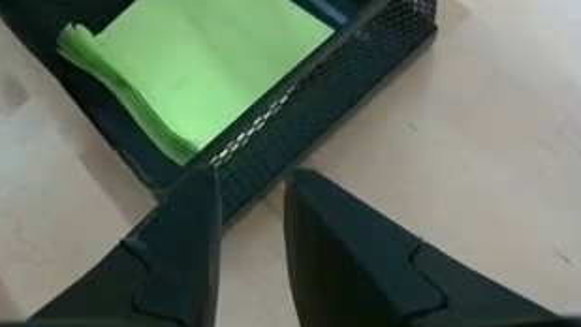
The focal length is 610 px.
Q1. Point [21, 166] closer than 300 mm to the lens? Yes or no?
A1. yes

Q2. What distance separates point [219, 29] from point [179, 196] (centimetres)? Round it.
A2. They're about 13 cm apart.

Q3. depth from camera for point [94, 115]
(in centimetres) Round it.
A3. Close to 20 cm.

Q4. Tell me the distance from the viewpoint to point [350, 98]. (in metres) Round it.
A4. Point [350, 98] sits about 0.19 m away.

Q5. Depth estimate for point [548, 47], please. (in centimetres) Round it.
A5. It's roughly 20 cm from the lens.

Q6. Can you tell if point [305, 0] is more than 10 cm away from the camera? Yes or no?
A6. yes

